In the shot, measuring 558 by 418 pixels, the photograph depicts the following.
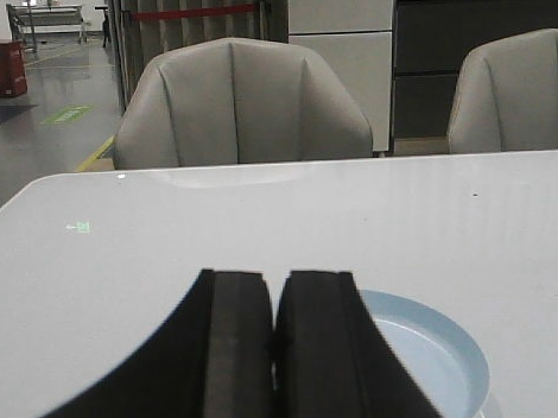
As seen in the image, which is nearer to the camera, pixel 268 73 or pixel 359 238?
pixel 359 238

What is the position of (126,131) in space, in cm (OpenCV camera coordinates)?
(-27.9, -14.2, 105.8)

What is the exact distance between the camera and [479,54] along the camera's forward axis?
1.095m

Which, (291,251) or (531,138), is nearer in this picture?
(291,251)

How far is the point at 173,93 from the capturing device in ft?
3.673

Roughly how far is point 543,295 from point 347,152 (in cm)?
61.4

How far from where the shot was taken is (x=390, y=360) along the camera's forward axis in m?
0.089

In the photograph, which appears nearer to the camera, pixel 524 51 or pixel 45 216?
pixel 45 216

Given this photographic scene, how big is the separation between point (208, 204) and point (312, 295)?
2.197ft

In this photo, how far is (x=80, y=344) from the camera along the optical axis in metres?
0.476

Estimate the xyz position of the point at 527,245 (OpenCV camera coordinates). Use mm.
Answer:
(258, 37, 612)

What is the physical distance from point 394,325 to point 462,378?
77 mm

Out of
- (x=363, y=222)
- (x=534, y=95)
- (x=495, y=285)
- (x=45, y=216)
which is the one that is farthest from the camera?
(x=534, y=95)

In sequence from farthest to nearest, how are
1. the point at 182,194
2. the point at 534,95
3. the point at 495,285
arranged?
the point at 534,95, the point at 182,194, the point at 495,285

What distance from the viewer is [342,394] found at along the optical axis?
0.265 ft

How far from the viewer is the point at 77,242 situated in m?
0.669

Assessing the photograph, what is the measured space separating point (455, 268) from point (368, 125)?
22.22 inches

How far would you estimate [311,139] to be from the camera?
44.77 inches

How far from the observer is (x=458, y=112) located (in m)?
1.027

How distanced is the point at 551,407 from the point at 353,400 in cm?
36.5

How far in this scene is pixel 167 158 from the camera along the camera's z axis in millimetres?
1106

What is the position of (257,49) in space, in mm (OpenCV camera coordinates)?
(-44, -323, 1166)

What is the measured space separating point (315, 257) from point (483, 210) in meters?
0.238
